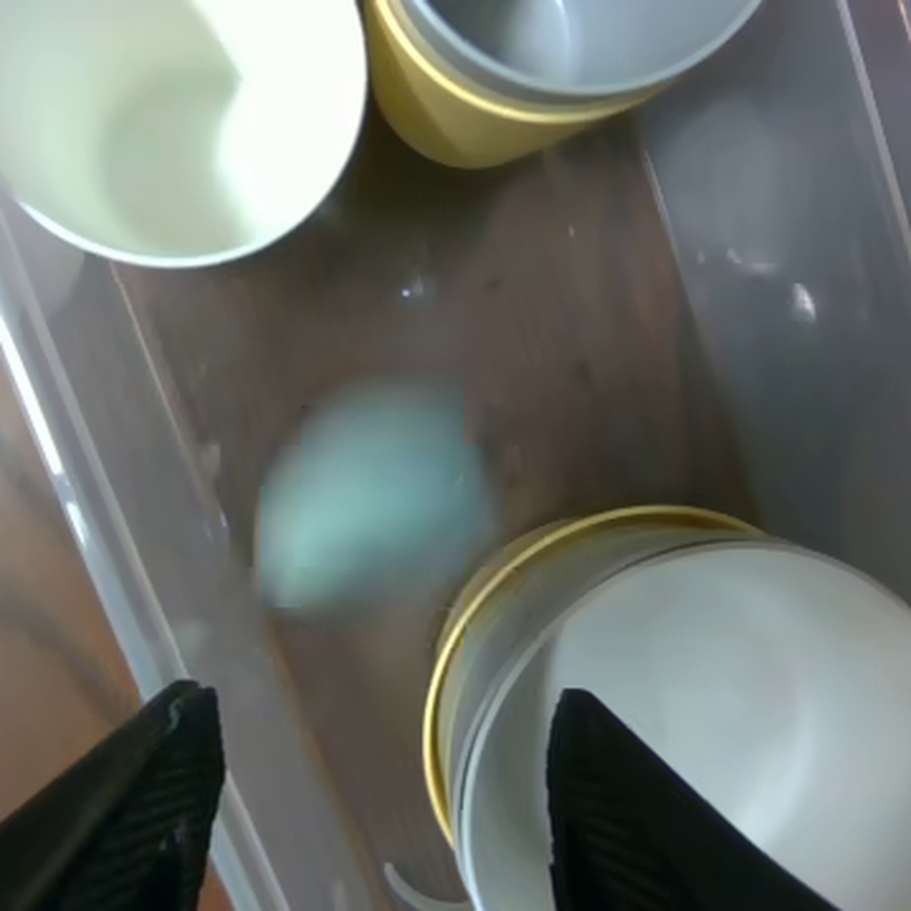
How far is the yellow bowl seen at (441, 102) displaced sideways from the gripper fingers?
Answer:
right: 1.3cm
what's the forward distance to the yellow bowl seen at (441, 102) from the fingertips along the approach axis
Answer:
11.3cm
